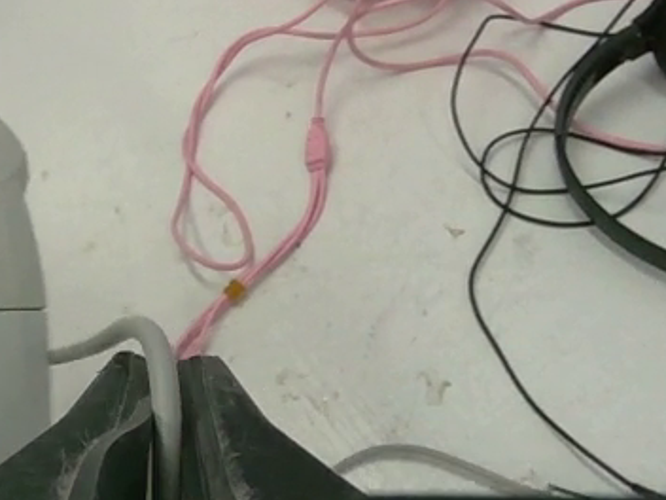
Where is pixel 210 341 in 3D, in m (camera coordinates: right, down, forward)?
(-0.071, 0.053, 0.472)

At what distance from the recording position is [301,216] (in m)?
0.505

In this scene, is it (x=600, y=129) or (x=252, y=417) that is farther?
(x=600, y=129)

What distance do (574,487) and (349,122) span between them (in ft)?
0.840

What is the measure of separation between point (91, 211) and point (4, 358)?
362 mm

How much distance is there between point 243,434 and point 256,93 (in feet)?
1.595

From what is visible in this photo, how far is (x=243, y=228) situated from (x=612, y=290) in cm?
20.7

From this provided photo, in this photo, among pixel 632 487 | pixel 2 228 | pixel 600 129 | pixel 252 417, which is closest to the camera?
pixel 252 417

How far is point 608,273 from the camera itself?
461 mm

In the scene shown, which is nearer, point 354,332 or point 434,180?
point 354,332

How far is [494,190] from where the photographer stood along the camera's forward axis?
0.498 m

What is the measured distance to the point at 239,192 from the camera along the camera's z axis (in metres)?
0.525

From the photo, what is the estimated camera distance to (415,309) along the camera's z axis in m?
0.466

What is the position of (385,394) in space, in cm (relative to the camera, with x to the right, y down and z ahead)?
(2.6, 7.6, 44.3)

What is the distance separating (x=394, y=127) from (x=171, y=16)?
210 millimetres

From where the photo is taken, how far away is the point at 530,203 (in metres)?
0.490

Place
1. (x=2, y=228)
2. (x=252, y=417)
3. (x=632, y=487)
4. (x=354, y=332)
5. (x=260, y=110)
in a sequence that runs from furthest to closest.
(x=260, y=110) → (x=354, y=332) → (x=632, y=487) → (x=2, y=228) → (x=252, y=417)

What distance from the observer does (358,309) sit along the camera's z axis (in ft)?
1.544

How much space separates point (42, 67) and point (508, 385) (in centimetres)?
41.8

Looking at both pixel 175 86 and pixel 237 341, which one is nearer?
pixel 237 341

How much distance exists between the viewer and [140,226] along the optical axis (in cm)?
52.3

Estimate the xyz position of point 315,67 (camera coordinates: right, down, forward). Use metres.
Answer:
(-0.014, -0.124, 0.570)

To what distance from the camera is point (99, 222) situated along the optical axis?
53.0 cm
